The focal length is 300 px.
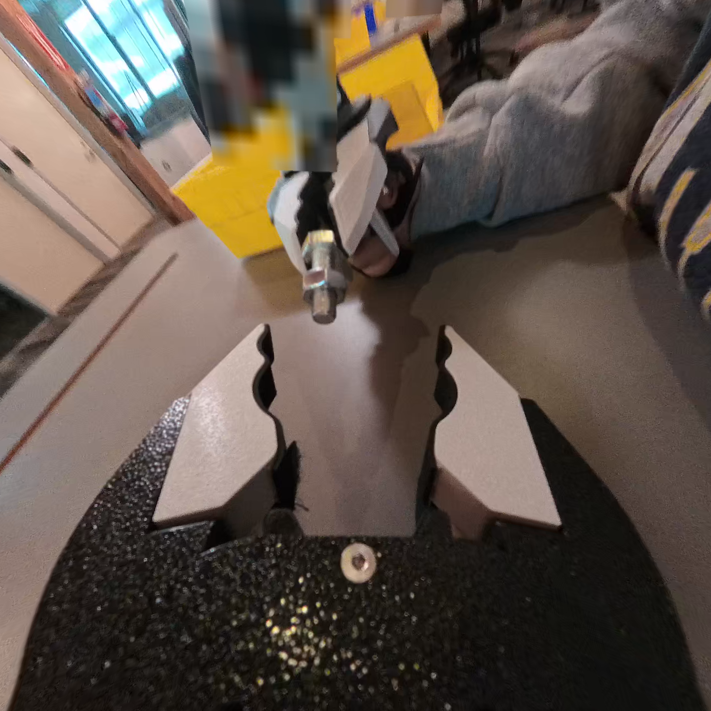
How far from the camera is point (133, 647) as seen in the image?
41 mm

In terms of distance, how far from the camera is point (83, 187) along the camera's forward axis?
3.60 metres

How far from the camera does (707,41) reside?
13.2 centimetres

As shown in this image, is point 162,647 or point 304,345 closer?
point 162,647

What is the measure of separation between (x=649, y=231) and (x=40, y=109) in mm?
5534

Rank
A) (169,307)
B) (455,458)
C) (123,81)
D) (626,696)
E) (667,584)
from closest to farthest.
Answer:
(626,696), (455,458), (667,584), (169,307), (123,81)

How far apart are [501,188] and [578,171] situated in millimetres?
50

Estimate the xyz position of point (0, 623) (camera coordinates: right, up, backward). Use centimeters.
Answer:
(-23.2, -17.5, -19.5)

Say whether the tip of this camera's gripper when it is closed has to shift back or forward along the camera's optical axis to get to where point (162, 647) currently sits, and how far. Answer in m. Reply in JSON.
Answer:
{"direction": "back", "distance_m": 0.111}

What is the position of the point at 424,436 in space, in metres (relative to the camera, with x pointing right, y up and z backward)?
(0.038, -0.045, -0.165)

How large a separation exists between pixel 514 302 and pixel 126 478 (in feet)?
0.70

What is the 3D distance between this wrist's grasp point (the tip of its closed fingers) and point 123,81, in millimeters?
6330

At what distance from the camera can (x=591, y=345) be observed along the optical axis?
162 mm

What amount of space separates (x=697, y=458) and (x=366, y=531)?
0.14 meters

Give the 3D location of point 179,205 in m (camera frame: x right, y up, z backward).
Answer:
(-1.899, 1.616, -3.210)

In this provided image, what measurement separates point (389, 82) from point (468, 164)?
264 mm

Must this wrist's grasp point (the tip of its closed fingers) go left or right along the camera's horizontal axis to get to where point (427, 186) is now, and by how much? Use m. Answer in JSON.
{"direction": "right", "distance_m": 0.055}

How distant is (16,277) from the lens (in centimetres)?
293.7

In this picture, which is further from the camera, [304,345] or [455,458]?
[304,345]

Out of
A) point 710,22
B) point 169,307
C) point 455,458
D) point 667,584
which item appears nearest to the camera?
point 455,458

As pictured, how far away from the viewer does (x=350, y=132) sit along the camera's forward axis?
0.18 meters

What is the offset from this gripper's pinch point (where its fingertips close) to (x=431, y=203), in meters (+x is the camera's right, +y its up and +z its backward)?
(0.060, 0.104, -0.082)

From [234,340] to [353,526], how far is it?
21.6cm

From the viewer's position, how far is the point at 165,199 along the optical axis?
306.0cm

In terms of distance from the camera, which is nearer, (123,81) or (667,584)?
(667,584)

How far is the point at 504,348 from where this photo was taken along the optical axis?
7.08 inches

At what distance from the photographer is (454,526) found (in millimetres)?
70
